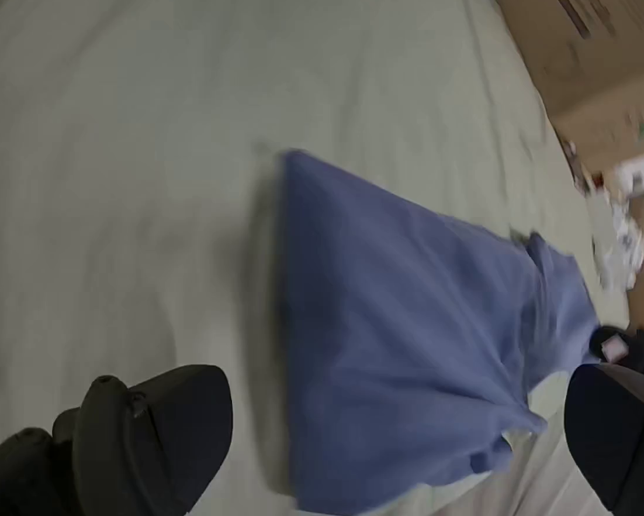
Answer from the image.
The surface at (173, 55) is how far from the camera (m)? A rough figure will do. 0.14 meters.
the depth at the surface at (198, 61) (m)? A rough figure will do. 0.15 meters.
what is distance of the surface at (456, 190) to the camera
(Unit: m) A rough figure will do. 0.25 meters.
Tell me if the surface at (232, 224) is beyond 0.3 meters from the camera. No.
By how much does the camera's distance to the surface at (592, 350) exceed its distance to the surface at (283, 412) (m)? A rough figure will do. 0.09 meters.
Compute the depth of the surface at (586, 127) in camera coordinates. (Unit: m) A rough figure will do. 0.66 meters.
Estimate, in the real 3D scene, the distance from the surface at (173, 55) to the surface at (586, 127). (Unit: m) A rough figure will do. 0.99 meters.
